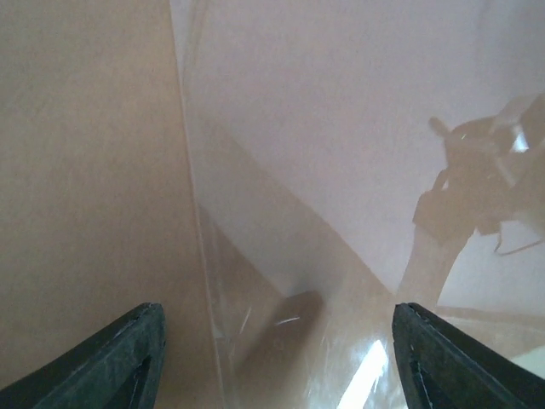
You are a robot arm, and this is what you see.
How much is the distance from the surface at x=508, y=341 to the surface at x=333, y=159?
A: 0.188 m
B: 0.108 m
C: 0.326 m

B

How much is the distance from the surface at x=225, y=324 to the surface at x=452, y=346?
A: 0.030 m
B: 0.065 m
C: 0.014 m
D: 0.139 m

B

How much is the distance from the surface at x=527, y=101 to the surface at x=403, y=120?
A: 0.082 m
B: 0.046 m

A

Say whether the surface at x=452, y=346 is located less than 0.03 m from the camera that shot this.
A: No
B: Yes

A

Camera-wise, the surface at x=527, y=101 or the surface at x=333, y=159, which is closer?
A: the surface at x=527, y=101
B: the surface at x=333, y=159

B

